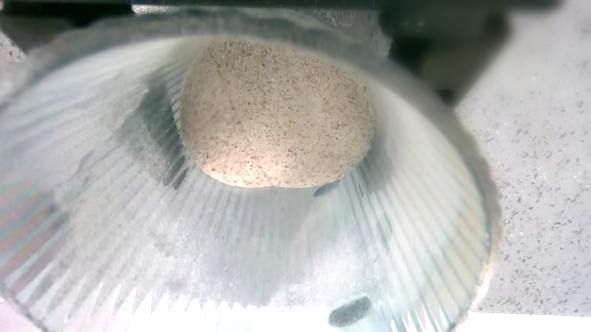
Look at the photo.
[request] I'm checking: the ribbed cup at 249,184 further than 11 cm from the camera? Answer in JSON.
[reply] {"value": true}
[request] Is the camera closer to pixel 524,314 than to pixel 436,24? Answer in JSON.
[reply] {"value": false}
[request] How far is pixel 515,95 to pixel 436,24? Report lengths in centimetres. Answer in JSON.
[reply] {"value_cm": 11.3}
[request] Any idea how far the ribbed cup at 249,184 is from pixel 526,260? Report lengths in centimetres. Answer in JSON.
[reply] {"value_cm": 20.1}
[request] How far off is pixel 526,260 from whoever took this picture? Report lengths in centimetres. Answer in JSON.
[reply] {"value_cm": 20.8}
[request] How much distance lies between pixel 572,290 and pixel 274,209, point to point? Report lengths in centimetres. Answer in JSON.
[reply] {"value_cm": 24.3}
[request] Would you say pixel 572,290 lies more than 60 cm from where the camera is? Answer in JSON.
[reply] {"value": false}
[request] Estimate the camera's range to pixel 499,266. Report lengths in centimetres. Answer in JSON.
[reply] {"value_cm": 21.1}
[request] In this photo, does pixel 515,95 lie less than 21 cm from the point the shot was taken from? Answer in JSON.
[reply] {"value": true}
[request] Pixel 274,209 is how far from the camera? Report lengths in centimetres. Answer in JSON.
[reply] {"value_cm": 16.0}
